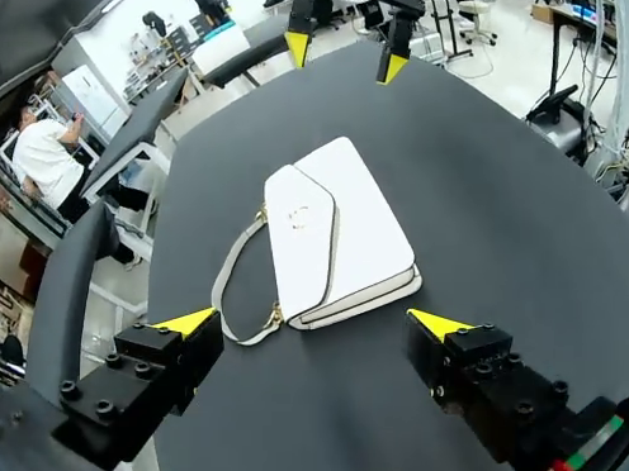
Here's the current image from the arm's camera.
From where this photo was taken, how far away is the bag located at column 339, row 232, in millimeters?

256 mm

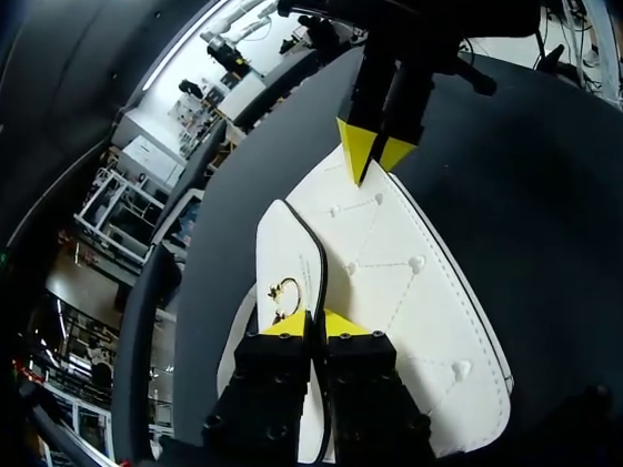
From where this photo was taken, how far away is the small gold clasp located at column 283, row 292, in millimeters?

149 mm

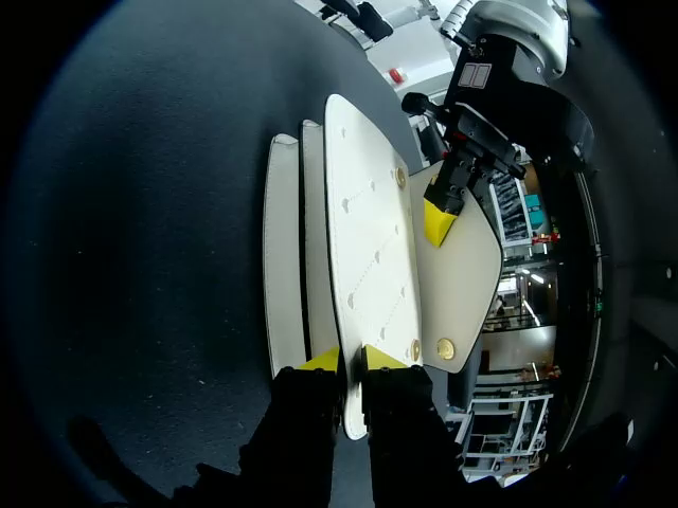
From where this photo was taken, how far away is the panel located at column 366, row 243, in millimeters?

124 mm

